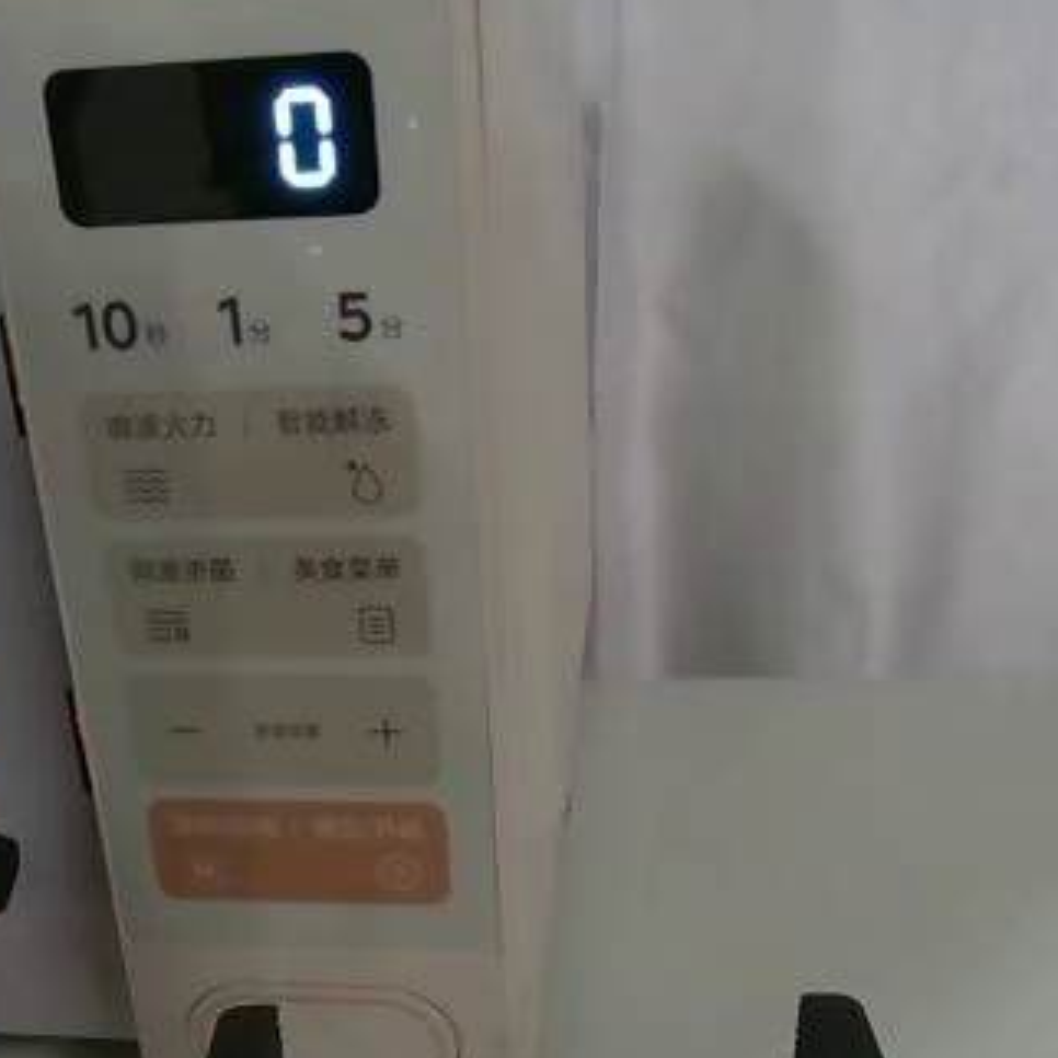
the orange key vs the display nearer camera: display
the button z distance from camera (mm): 271
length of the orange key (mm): 59
